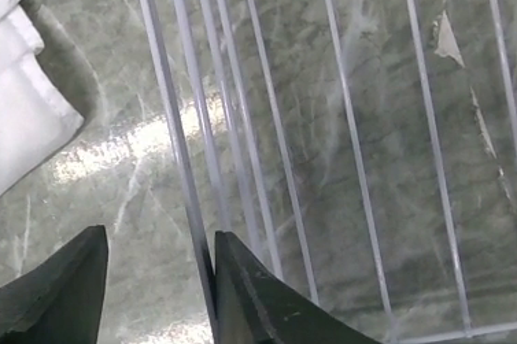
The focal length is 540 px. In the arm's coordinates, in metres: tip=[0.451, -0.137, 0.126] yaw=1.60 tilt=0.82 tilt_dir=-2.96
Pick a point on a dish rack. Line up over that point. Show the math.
Dish rack: pixel (239, 191)
Going straight down, the gripper lands at: (207, 198)
Gap right in the image ≈ 0.015 m
Gap up in the image ≈ 0.004 m
Image right, in the arm's axes = (cos(yaw), sin(yaw)) = (cos(1.60), sin(1.60)) = (-0.029, 1.000)
Image up, in the arm's axes = (-sin(yaw), cos(yaw)) = (-1.000, -0.029)
Move = gap right × image right + gap up × image up = 0.015 × (-0.029, 1.000) + 0.004 × (-1.000, -0.029) = (-0.004, 0.015) m
Target = tip + move = (0.451, -0.137) + (-0.004, 0.015) = (0.447, -0.122) m
Distance to move = √((-0.004)² + 0.015²) = 0.016 m
Lined up before the move (within 0.02 m)? 0.016 < 0.02, so yes
